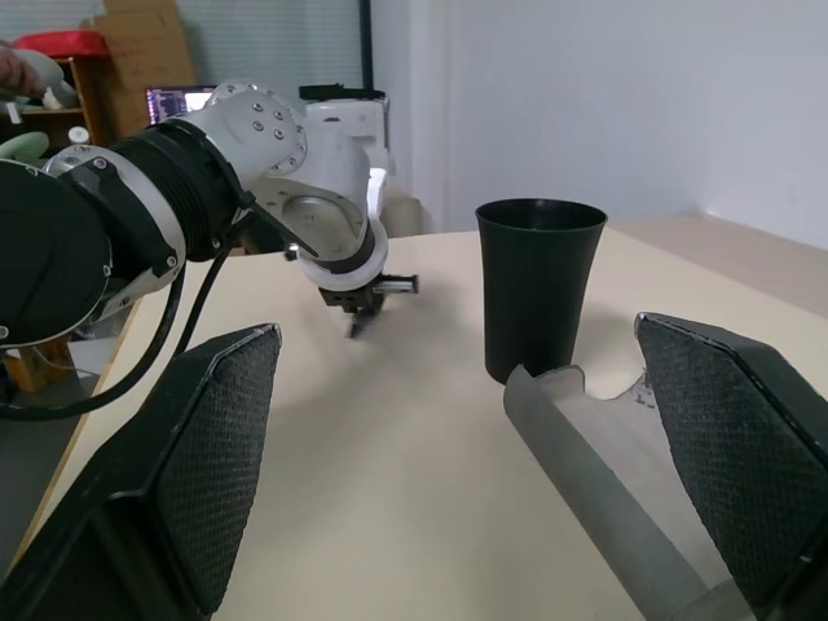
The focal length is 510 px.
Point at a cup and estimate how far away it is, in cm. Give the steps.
Position in the image: (519, 294)
Edges: (483, 292), (585, 286)
Size in pixels = √((585 - 483)² + (292 - 286)²) = 102 px
Physical size ≈ 6.5 cm
Depth = focal length · physical size / size in pixels = 510 · 6.5 / 102 = 32.5 cm
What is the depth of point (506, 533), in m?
0.24
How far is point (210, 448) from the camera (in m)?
0.07
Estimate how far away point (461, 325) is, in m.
0.43
